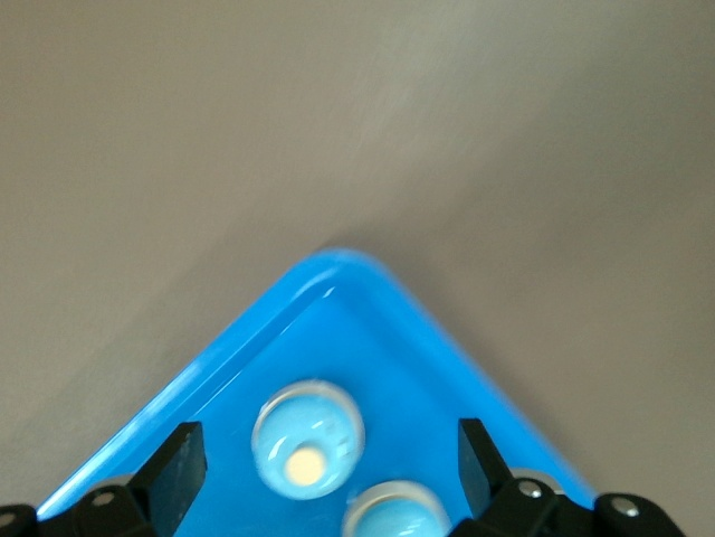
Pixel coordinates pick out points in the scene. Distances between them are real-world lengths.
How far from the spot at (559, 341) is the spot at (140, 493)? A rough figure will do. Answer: ~25 centimeters.
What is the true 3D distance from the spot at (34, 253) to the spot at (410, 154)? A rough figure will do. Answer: ~23 centimeters.
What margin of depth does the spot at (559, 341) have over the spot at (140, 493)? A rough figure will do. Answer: ~17 centimeters.
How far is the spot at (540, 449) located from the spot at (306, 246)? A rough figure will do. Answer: ~18 centimeters.
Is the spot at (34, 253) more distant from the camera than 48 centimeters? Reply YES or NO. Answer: NO.
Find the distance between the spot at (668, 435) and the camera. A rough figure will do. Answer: ~29 centimeters.
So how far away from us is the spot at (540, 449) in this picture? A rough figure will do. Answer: ~25 centimeters.
